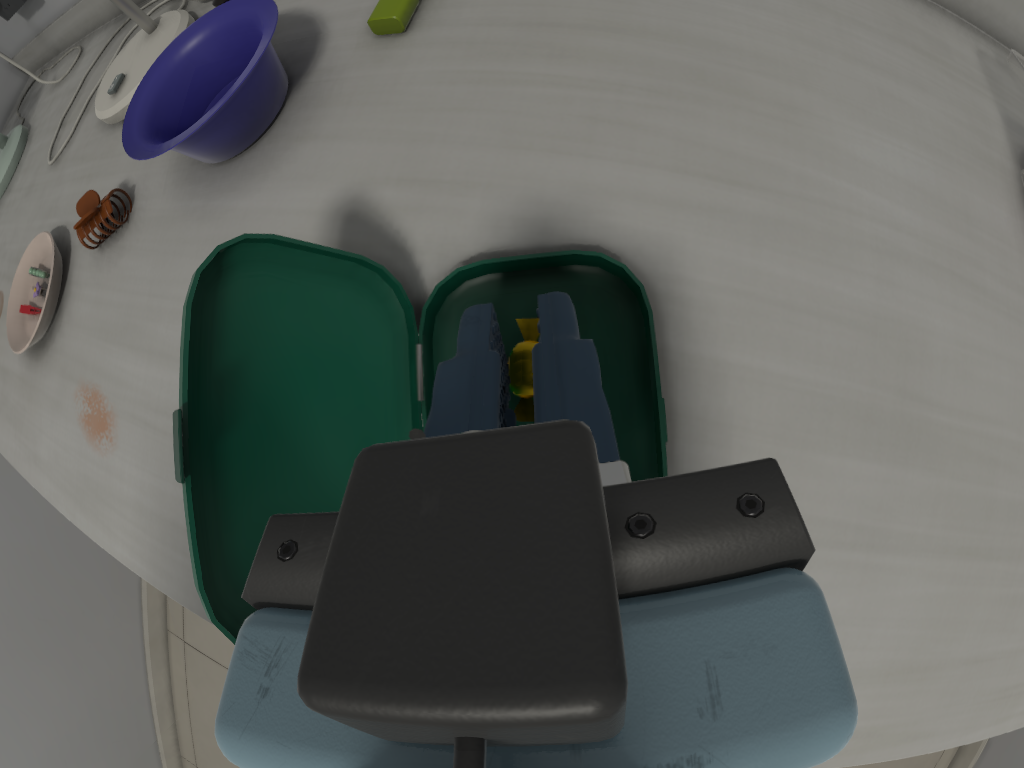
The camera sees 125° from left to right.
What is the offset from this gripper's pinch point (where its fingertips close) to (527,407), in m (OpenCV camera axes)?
(0.002, 0.025, 0.003)

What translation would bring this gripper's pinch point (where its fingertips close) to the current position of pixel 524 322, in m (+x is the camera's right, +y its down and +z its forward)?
(0.001, -0.005, 0.007)

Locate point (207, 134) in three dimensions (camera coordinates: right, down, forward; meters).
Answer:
(-0.184, -0.151, 0.213)

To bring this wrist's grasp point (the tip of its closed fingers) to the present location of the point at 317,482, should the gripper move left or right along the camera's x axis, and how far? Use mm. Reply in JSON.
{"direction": "left", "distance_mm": 76}

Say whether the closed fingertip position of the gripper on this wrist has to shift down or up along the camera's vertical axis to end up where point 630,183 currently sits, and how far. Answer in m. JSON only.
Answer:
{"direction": "up", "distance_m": 0.081}

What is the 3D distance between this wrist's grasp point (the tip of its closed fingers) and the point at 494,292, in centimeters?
6.3

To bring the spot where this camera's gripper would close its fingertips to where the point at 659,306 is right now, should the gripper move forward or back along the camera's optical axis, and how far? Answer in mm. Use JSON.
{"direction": "forward", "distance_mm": 46}

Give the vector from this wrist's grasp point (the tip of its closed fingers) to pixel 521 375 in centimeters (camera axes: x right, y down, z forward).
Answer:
(0.0, 1.4, 0.0)

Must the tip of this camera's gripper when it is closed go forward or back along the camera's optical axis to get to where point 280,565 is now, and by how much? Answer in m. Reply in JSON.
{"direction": "back", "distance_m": 0.085}

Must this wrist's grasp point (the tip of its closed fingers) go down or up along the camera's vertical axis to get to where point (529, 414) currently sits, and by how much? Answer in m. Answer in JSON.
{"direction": "down", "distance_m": 0.028}

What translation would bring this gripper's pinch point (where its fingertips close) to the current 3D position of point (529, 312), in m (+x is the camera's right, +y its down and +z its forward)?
(0.004, -0.015, 0.053)

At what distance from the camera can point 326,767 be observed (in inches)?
1.73

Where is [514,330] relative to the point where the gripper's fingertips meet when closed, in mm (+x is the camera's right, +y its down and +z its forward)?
(-2, -7, 53)

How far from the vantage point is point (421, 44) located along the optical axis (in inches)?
9.43

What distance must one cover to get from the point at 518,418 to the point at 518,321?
0.034 meters

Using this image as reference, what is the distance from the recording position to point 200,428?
12.9 cm

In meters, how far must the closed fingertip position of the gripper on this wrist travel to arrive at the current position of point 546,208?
0.091

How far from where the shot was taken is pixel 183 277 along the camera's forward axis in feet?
0.816
